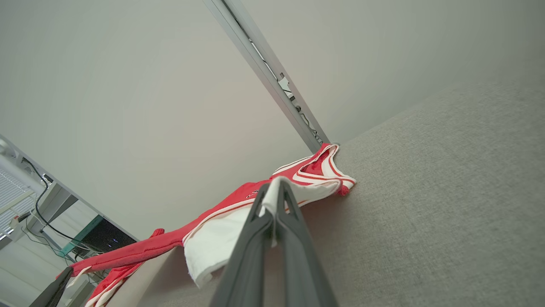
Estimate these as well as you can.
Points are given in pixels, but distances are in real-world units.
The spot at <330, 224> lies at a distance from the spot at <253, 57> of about 0.496 meters.
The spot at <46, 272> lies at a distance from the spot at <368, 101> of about 3.063 meters.
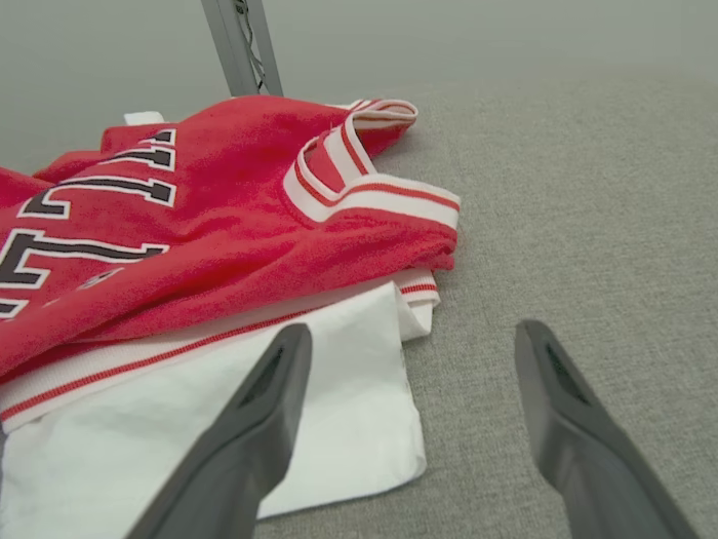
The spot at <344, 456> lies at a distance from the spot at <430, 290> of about 0.072 meters.
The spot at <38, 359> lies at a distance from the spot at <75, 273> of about 0.042 meters.
